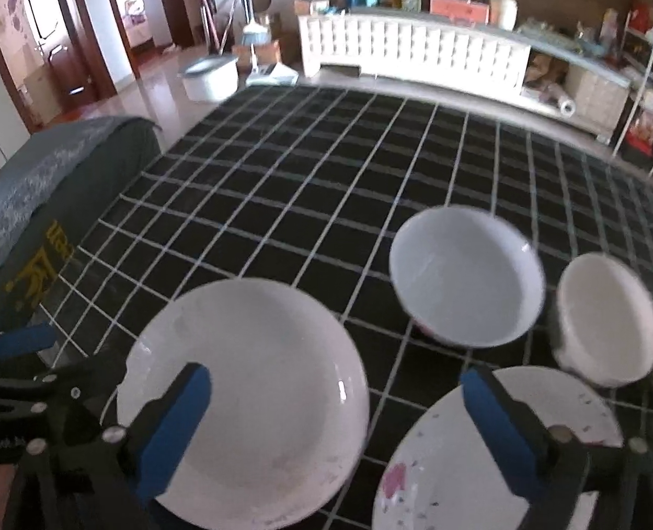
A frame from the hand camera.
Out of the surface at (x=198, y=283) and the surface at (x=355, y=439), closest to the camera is the surface at (x=355, y=439).
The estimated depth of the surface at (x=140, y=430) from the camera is 6.7 cm.
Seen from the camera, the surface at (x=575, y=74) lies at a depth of 107.1 cm.
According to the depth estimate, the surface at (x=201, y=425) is 19.5 cm from the camera.
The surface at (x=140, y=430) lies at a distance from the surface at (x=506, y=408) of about 10.4 cm.
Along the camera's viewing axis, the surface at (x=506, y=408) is 7.6 cm out.
